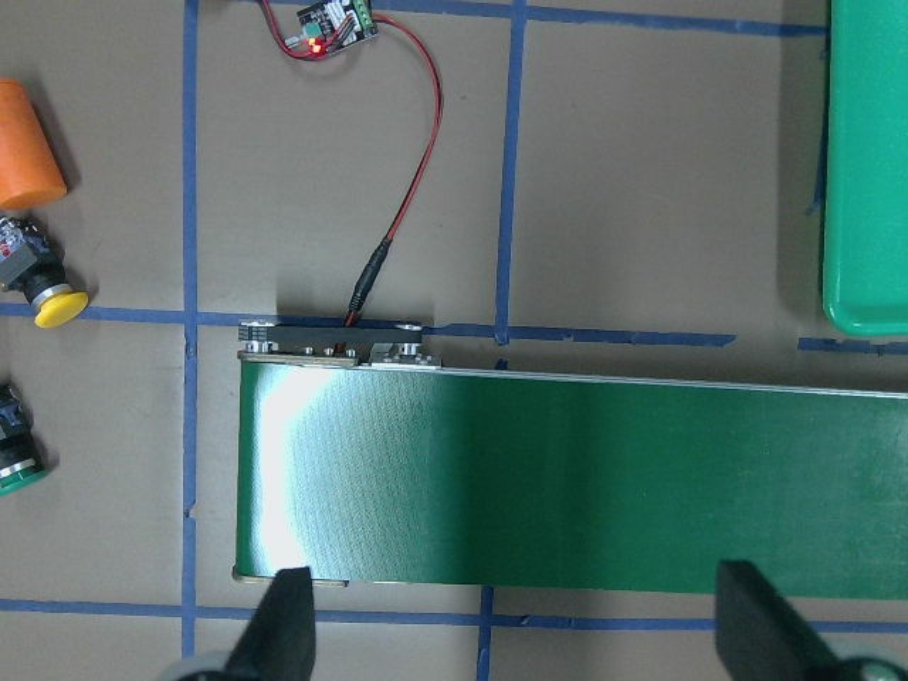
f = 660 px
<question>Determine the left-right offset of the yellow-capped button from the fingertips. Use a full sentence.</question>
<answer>The left/right displacement of the yellow-capped button relative to the tool tip is 29.9 cm to the left.</answer>
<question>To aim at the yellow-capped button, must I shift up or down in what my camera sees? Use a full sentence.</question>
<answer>To point straight at the yellow-capped button, the robot's hand shifts in its camera picture up.</answer>
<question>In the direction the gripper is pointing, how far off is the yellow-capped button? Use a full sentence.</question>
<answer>For the fingertips to be even with the yellow-capped button, the arm must advance 31.6 cm.</answer>
